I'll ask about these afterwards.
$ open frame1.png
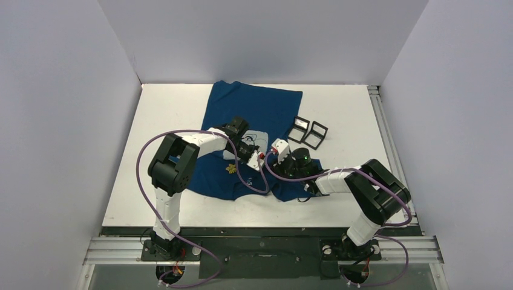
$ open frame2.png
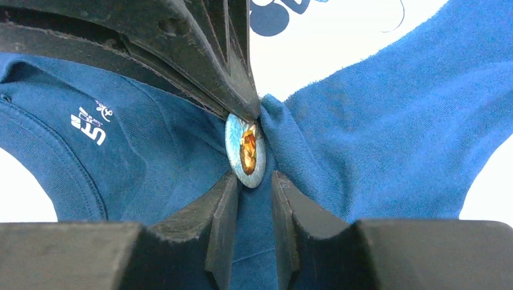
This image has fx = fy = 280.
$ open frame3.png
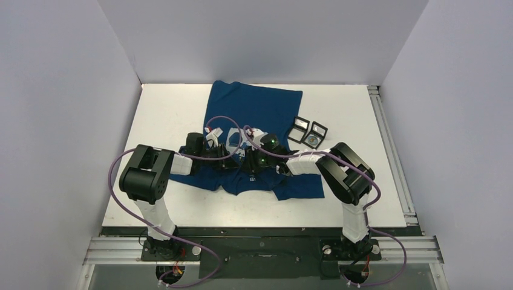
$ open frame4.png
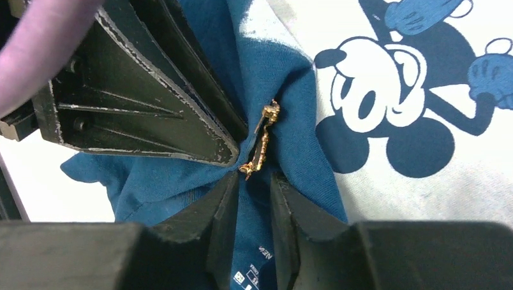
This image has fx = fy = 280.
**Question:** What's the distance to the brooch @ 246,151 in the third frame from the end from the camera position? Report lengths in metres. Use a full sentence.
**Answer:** Measured from the camera, the brooch @ 246,151 in the third frame from the end is 0.139m away.

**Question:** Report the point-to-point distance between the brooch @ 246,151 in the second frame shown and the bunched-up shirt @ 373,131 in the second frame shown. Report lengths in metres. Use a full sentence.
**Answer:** The distance of the brooch @ 246,151 in the second frame shown from the bunched-up shirt @ 373,131 in the second frame shown is about 0.071m.

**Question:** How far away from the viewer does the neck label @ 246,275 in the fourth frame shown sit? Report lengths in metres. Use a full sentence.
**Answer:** The photo places the neck label @ 246,275 in the fourth frame shown at a depth of 0.148m.

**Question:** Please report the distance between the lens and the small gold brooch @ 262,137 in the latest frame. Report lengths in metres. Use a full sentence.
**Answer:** The photo places the small gold brooch @ 262,137 in the latest frame at a depth of 0.139m.

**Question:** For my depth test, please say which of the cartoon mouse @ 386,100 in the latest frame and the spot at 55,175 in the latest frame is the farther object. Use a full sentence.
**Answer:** For the cartoon mouse @ 386,100 in the latest frame versus the spot at 55,175 in the latest frame, the deeper object is the spot at 55,175 in the latest frame.

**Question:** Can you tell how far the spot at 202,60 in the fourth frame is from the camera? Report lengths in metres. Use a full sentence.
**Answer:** The spot at 202,60 in the fourth frame has a depth from the camera of 0.137m.

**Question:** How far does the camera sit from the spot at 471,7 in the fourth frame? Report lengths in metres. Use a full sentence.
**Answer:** In camera coordinates, the spot at 471,7 in the fourth frame has a depth of 0.109m.

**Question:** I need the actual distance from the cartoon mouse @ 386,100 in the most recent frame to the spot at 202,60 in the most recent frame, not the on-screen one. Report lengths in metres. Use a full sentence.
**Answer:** A string stretched from the cartoon mouse @ 386,100 in the most recent frame to the spot at 202,60 in the most recent frame would measure 0.089m.

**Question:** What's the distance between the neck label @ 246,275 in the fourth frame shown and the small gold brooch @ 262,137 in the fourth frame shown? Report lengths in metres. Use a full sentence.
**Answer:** Measured in 3D, the distance from the neck label @ 246,275 in the fourth frame shown to the small gold brooch @ 262,137 in the fourth frame shown is 0.075m.

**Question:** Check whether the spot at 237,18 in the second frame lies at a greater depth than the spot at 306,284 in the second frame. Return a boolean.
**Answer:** true

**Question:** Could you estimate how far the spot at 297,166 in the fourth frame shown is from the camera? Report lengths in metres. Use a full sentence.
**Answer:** The camera is separated from the spot at 297,166 in the fourth frame shown by 0.131m.

